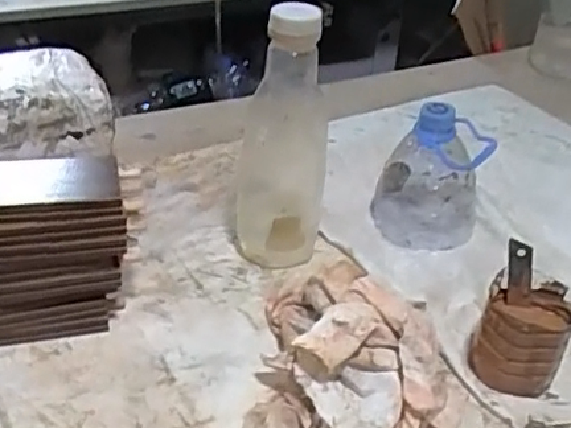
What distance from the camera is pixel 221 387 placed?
559 millimetres

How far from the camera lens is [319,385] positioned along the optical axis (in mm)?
512

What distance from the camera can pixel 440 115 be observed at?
67.4 cm

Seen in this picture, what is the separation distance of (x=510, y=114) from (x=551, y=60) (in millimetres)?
172

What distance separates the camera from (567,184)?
2.680 ft

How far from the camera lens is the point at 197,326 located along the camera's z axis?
62.0 centimetres

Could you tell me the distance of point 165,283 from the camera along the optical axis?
664 mm

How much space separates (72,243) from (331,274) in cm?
19.6

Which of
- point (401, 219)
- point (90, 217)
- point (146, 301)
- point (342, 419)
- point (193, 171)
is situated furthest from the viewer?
point (193, 171)

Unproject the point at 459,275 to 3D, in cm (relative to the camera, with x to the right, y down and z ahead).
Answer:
(15.6, 5.6, 68.8)

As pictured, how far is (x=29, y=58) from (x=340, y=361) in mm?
525

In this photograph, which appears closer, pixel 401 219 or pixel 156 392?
pixel 156 392

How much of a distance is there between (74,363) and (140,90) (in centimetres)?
154.8

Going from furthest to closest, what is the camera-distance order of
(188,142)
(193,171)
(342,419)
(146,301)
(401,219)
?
(188,142), (193,171), (401,219), (146,301), (342,419)

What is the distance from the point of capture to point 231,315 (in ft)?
2.089

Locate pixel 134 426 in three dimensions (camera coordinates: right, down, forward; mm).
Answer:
(-108, 151, 524)

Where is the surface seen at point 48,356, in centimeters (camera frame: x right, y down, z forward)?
(-18.7, 11.2, 57.7)

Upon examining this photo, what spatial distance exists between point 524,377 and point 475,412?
43 mm

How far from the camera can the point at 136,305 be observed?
63.4 centimetres

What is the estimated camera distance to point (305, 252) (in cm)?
70.2

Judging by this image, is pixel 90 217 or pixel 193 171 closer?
pixel 90 217

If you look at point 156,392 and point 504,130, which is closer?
point 156,392

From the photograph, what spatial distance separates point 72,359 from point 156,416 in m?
0.092
